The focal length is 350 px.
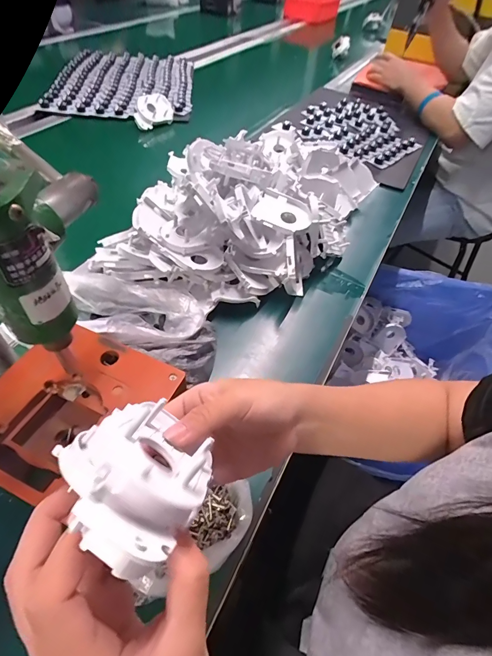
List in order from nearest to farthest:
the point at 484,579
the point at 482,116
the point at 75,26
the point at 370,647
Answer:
the point at 484,579
the point at 370,647
the point at 482,116
the point at 75,26

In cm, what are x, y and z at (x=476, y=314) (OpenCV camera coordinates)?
(51.2, -3.0, 78.2)

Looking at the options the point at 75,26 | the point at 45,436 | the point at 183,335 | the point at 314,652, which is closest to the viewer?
the point at 314,652

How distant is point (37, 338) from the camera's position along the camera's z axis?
9.21 inches

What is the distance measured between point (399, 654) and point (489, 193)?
1.067 metres

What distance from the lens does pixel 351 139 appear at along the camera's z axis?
2.644 feet

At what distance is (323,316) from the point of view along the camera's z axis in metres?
0.511

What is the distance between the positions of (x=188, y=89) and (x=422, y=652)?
1.113 metres

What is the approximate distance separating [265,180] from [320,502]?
48.6 cm

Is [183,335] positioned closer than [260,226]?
Yes

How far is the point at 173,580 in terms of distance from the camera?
15.7 centimetres

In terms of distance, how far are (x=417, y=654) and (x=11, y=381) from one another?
37.4 centimetres

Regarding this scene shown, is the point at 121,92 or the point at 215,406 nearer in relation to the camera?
the point at 215,406

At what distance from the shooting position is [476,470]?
0.244 metres

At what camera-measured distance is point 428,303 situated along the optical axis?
2.680ft

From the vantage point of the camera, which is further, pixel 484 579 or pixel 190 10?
pixel 190 10

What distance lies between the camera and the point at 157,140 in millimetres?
845

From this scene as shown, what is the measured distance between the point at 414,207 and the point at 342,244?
1.700ft

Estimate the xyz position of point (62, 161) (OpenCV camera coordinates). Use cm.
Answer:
(-45.8, -41.6, 88.1)

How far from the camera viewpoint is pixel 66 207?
0.252 meters

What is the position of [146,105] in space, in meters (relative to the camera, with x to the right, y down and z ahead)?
(-0.221, -0.492, 0.778)

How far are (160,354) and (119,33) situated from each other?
4.698ft

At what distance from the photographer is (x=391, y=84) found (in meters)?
0.951
